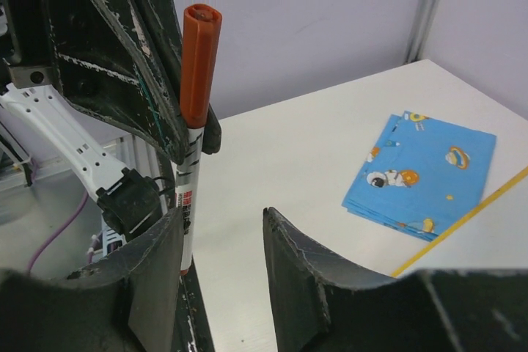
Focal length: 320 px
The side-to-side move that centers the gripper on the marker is 0.006 m left.
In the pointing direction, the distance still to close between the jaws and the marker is 0.020 m.
